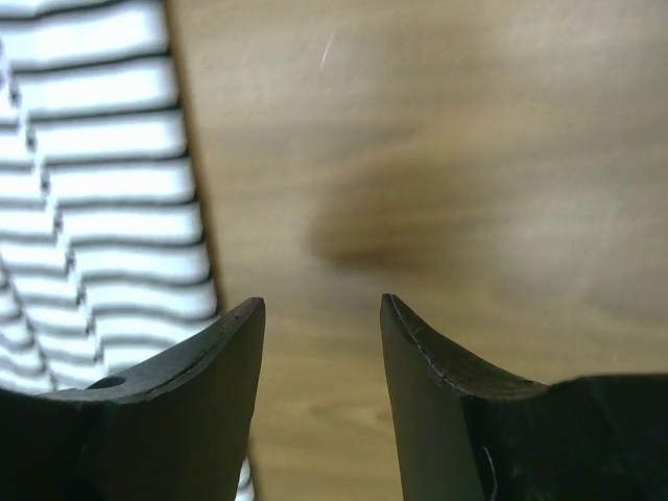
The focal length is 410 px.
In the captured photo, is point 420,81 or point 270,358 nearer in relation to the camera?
point 420,81

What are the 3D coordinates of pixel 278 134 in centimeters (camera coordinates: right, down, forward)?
(-2.2, -4.5, 15.5)

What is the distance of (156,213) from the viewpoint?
6.94 inches

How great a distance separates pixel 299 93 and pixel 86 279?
141 mm

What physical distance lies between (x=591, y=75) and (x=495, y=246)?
6.3cm

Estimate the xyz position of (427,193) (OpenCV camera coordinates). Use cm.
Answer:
(3.4, -2.2, 15.2)

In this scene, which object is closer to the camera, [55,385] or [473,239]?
[473,239]

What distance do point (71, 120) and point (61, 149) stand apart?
0.61 inches

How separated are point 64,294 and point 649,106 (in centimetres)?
25.9

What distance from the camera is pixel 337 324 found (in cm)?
18.3

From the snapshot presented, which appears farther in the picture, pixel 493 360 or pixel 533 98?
pixel 493 360

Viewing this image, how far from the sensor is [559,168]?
5.46 inches

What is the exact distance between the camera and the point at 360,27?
13.5cm

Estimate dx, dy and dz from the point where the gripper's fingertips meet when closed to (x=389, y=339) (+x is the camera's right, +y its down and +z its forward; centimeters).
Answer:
(2.1, 0.6, -2.7)

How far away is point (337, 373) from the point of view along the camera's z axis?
19.4 centimetres

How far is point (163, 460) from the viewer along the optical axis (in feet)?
0.209

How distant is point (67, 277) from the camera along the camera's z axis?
20.3 centimetres

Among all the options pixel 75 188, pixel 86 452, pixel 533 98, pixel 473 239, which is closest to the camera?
pixel 86 452

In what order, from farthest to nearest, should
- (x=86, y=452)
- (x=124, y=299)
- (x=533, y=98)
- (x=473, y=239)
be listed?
(x=124, y=299) > (x=473, y=239) > (x=533, y=98) > (x=86, y=452)

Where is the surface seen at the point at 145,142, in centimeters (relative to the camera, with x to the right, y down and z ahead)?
(-7.6, -4.4, 16.4)

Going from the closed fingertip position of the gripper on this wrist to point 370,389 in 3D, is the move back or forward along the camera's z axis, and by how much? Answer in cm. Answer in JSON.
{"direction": "forward", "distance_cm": 4.5}

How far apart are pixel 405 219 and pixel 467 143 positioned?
3.5 centimetres

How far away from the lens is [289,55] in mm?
143

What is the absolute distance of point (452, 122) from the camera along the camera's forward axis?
140mm

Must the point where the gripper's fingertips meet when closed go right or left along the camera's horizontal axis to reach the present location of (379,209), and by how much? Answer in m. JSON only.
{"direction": "right", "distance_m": 0.022}

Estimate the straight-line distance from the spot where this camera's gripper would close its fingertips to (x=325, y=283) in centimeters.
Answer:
2.8

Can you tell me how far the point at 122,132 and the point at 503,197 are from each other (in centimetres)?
14.9
